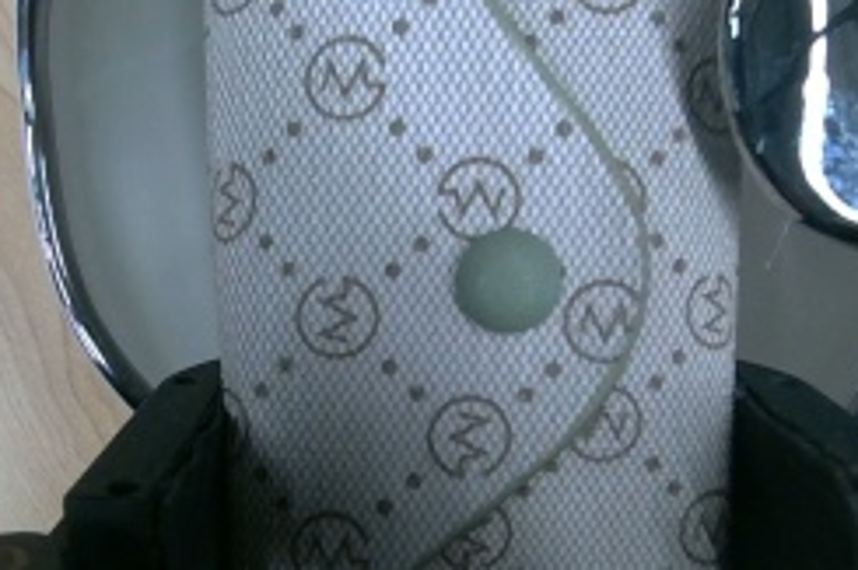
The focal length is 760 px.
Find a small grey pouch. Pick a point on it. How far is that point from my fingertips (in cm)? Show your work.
Where the fingertips would meet: at (472, 403), depth ≈ 11.2 cm
Small grey pouch: at (467, 291), depth ≈ 8.0 cm
Forward = object depth − fingertip depth = 8.0 − 11.2 = -3.2 cm
Right of the fingertips ≈ -0.3 cm
Down from the fingertips ≈ -1.4 cm
Distance = √(forward² + right² + down²) = √((-3.2)² + (-0.3)² + (-1.4)²) = 3.5 cm
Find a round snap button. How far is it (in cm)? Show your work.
Location: (509, 274)
Edges: (460, 257), (554, 304)
Span in pixels = √((554 − 460)² + (304 − 257)²) = 105 px
Physical span ≈ 1.1 cm
Distance = focal length × physical span ÷ span in pixels = 760 × 1.1 ÷ 105 = 8.0 cm
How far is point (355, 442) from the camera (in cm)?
8.3
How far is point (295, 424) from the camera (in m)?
0.083
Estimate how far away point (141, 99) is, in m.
0.113
